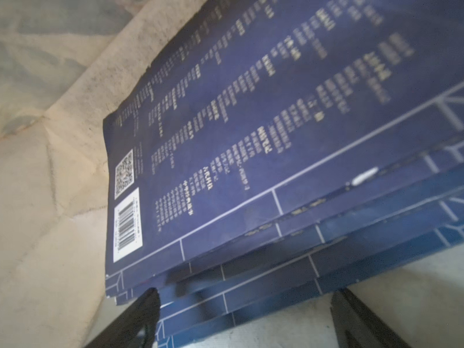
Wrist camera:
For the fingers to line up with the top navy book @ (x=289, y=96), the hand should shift 0.017 m right.
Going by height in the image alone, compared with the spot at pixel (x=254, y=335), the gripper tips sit higher.
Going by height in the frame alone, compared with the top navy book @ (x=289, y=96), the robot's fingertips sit lower.
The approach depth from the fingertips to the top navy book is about 0.023 m.
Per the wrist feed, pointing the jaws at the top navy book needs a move up.
